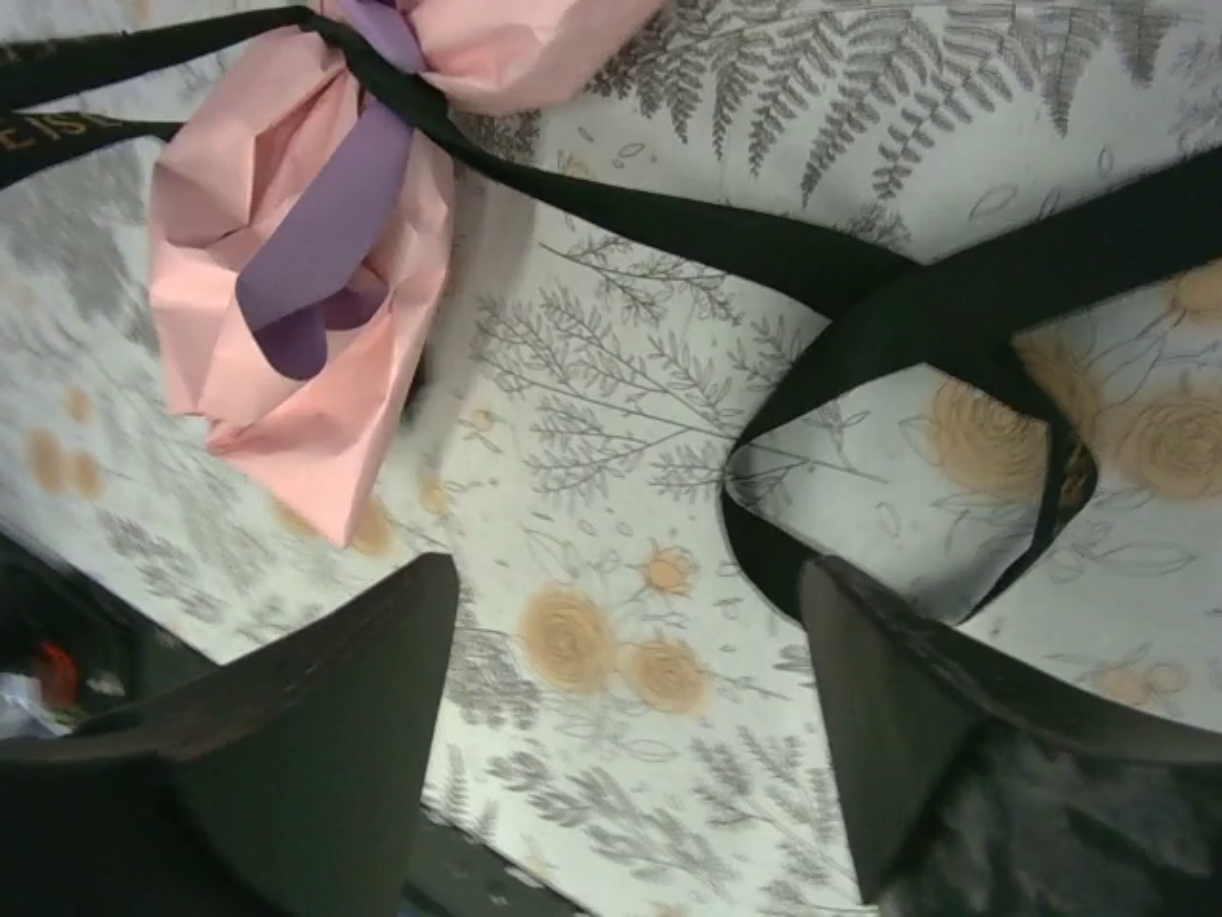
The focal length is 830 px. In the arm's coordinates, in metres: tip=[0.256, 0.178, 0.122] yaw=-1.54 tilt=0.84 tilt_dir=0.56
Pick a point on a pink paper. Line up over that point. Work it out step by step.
Pink paper: at (516, 52)
Where the gripper would land: (823, 467)
Gap right in the picture ≈ -0.069 m
Gap up in the picture ≈ 0.113 m
Picture right, in the arm's axes = (cos(yaw), sin(yaw)) = (cos(-1.54), sin(-1.54)) = (0.031, -1.000)
Picture up, in the arm's axes = (-sin(yaw), cos(yaw)) = (1.000, 0.031)
Move = gap right · picture right + gap up · picture up = -0.069 · (0.031, -1.000) + 0.113 · (1.000, 0.031) = (0.111, 0.073) m
Goal = tip + move = (0.256, 0.178) + (0.111, 0.073) = (0.367, 0.251) m
Distance to move = √(0.111² + 0.073²) = 0.133 m
Lined up before the move (within 0.02 m)? 0.133 ≥ 0.02, so no
